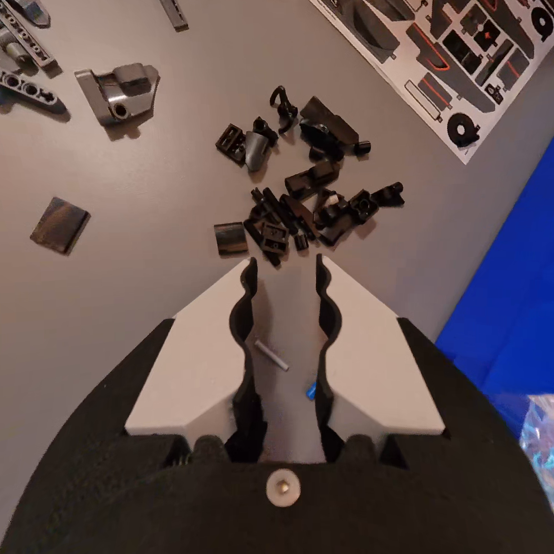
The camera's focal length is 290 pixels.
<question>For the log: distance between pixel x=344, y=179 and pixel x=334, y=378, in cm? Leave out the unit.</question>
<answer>14.6</answer>
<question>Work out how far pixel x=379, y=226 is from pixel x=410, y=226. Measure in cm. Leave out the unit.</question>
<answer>2.3</answer>
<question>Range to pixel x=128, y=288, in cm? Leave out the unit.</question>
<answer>15.6</answer>
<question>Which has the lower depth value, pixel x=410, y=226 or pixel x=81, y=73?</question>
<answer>pixel x=81, y=73</answer>
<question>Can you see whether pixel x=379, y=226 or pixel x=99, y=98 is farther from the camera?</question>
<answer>pixel x=379, y=226</answer>
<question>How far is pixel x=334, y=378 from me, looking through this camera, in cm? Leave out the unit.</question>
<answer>7.2</answer>
